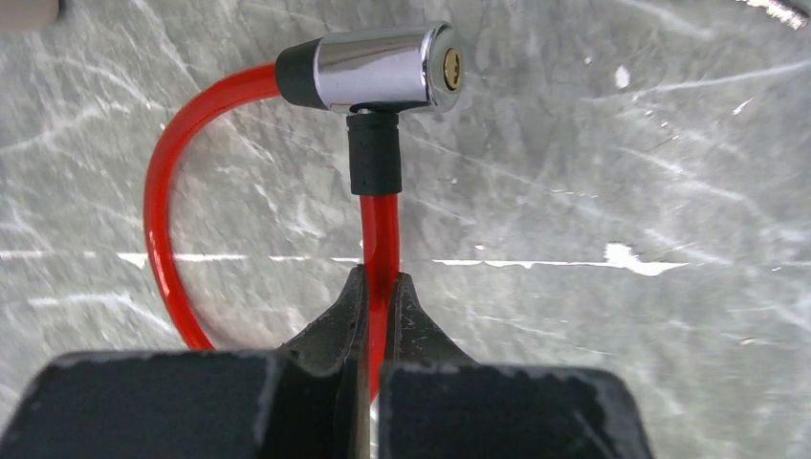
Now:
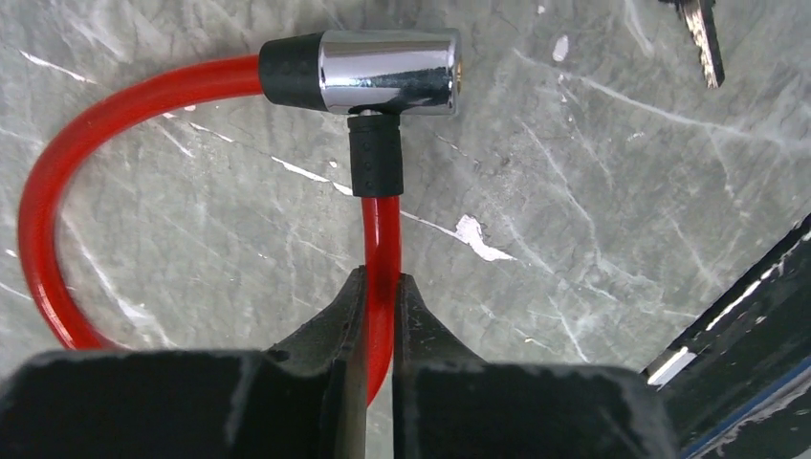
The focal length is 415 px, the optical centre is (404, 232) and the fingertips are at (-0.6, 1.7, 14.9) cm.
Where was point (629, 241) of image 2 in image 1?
[807, 200]
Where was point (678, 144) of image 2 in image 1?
[800, 90]
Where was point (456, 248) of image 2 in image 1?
[616, 275]
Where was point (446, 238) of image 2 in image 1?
[601, 270]
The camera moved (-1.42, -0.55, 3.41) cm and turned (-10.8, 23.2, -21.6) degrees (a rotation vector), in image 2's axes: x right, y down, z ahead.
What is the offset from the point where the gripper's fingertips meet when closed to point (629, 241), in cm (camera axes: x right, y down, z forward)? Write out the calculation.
Same point in image 1: (807, 200)
Lens distortion: small
With the camera's turn undone = (807, 200) rotated by (10.8, -23.2, 21.6) degrees = (567, 228)
Shift in x = 567 - 629 = -62 px
Pixels from centre = 567 - 404 = 163 px
Depth = (focal length * move right - pixels from centre * move ahead) / shift = (415 * (-1.42) - 163 * 3.41) / (-62) = (-589.3 - 555.83) / (-62) = -1145.13 / (-62) = 18.5 cm
Right of the camera = (x - centre x) * depth / focal length = (629 - 404) * 18.5 / 415 = 10.0 cm
Down from the camera = (y - centre y) * depth / focal length = (241 - 232) * 18.5 / 415 = 0.4 cm
Offset = (right, down, depth) - fingertips = (10.0, 0.4, 18.5) - (-0.6, 1.7, 14.9) = (10.6, -1.3, 3.6) cm
Is that point where the fingertips would close? no
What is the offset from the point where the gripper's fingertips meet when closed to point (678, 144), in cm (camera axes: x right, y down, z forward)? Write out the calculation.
Same point in image 1: (800, 90)
Lens distortion: small
With the camera's turn undone = (800, 90) rotated by (10.8, -23.2, 21.6) degrees = (600, 147)
Shift in x = 600 - 678 = -78 px
Pixels from centre = 600 - 404 = 196 px
Depth = (focal length * move right - pixels from centre * move ahead) / shift = (415 * (-1.42) - 196 * 3.41) / (-78) = (-589.3 - 668.36) / (-78) = -1257.66 / (-78) = 16.1 cm
Right of the camera ≈ 10.8 cm
Down from the camera ≈ -3.5 cm
Offset = (right, down, depth) - fingertips = (10.8, -3.5, 16.1) - (-0.6, 1.7, 14.9) = (11.4, -5.2, 1.2) cm
Is that point where the fingertips would close? no
